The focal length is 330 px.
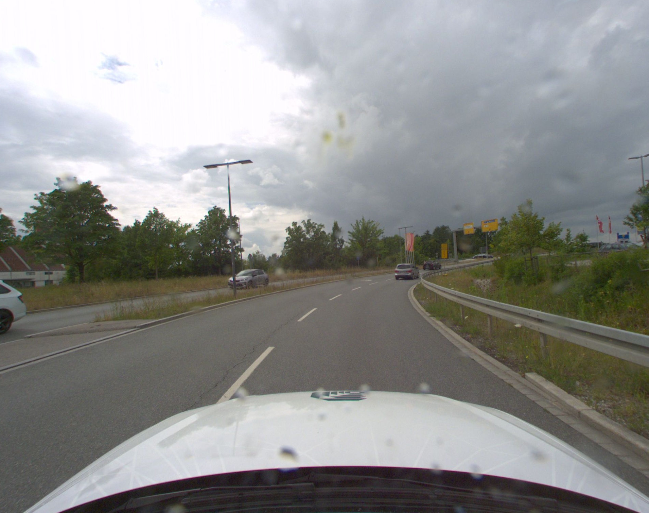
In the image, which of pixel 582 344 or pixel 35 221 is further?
pixel 35 221

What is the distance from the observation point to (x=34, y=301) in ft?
31.8

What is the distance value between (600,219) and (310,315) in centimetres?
7131

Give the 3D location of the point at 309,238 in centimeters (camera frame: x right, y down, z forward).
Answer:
(-232, -283, 5356)

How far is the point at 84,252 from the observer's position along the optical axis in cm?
3335

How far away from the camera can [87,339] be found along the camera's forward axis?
7.29 m

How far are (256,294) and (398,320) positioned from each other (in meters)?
10.1

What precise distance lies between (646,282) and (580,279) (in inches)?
107

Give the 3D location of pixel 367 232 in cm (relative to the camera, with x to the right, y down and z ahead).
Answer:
(846, -466, 6373)

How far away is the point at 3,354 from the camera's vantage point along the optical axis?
250 inches

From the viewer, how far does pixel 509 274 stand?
22.9 m

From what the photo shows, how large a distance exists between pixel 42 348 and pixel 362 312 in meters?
8.06

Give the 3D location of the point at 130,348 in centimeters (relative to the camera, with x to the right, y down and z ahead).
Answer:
(-370, 175, 639)

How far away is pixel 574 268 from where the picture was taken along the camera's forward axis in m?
17.8

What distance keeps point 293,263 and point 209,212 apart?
1530 cm

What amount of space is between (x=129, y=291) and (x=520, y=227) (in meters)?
25.1

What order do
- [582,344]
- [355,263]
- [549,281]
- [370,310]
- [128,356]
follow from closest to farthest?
[582,344], [128,356], [370,310], [549,281], [355,263]

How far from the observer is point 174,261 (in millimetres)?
41898

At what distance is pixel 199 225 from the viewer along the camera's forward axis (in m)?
44.6

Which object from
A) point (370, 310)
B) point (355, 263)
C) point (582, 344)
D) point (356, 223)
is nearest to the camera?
point (582, 344)

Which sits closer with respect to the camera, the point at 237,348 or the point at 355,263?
the point at 237,348

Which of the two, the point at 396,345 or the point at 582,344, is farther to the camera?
the point at 396,345

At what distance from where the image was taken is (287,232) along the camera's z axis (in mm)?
54711
